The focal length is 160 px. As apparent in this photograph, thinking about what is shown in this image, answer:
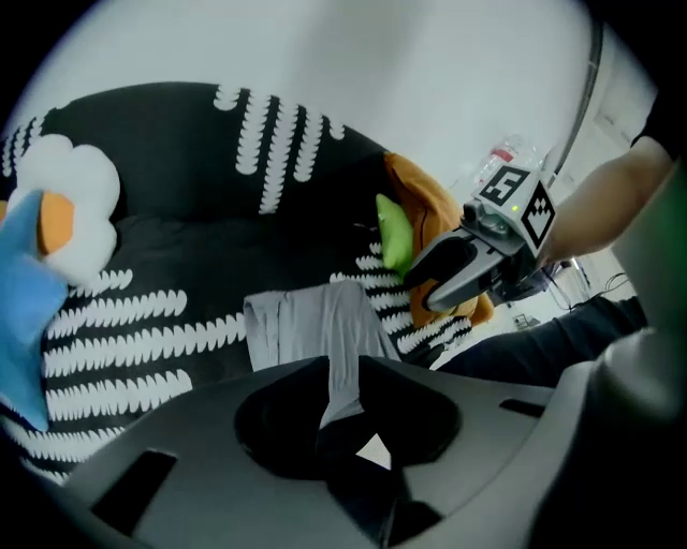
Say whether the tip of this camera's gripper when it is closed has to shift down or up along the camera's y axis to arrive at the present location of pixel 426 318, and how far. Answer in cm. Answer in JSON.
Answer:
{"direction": "down", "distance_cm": 3.9}

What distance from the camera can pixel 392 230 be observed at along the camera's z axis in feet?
1.573

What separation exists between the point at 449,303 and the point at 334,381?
212 millimetres

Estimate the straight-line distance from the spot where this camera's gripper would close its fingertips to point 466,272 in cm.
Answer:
13.6

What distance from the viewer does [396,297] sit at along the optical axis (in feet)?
1.509

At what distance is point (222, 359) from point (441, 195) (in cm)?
57.7

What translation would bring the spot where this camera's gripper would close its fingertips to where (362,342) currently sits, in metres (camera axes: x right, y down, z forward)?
(0.030, 0.080, 0.199)

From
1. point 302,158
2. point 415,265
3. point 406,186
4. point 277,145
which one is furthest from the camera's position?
point 406,186

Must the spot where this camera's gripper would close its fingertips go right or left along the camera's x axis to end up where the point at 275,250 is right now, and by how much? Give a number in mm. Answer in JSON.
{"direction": "left", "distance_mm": 163}

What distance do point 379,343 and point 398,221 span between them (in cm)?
36.6

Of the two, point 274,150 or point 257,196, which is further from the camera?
point 257,196

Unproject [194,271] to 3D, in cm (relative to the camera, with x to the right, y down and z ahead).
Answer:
(-27.8, -0.8, 24.2)

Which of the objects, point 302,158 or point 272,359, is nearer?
point 272,359

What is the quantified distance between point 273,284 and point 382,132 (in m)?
0.575

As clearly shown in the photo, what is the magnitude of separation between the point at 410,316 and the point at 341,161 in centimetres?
47.2

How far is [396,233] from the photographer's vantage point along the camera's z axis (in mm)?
468

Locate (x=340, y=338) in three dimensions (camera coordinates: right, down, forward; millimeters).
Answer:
(-4, 116, 290)

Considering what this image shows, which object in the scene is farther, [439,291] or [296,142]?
[296,142]

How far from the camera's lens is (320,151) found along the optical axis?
0.343 metres

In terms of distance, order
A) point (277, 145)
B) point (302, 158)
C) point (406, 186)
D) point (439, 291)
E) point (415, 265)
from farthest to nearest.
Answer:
point (406, 186)
point (302, 158)
point (277, 145)
point (415, 265)
point (439, 291)

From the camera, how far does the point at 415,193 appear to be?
0.369m

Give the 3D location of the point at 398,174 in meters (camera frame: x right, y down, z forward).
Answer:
(0.159, -0.293, 0.407)

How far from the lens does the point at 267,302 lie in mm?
252

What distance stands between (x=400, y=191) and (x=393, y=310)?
13.74 inches

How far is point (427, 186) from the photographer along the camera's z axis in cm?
36.1

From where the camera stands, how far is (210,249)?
280mm

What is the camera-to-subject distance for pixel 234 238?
31.9cm
